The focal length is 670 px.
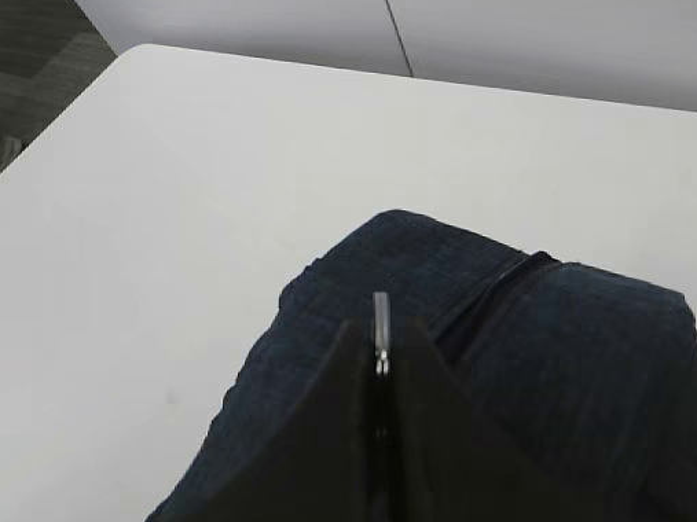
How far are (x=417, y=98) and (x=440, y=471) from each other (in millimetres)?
500

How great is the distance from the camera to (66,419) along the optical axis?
1.551ft

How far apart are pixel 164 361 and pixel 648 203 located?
13.22 inches

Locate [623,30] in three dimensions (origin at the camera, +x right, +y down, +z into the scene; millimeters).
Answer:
(187, -157, 445)

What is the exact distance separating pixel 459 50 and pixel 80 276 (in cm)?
35.5

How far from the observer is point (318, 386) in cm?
9.4

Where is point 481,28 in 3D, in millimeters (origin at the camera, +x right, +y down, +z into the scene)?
(103, -180, 508)

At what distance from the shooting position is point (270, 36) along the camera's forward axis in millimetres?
658

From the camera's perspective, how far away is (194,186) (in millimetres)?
573

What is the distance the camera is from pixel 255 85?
63.3cm

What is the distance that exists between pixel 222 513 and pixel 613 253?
0.38 metres

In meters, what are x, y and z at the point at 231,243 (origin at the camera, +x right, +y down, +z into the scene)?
(-0.089, -0.013, 0.519)

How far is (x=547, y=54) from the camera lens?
498 millimetres

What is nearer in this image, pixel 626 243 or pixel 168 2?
pixel 626 243

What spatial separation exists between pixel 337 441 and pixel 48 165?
0.66 meters

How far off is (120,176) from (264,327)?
0.25 m

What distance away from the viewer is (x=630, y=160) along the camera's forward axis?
1.444 ft

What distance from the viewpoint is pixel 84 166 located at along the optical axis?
64.3 cm

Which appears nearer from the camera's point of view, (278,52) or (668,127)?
(668,127)

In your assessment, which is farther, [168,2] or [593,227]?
[168,2]

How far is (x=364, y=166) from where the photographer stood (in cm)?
52.0
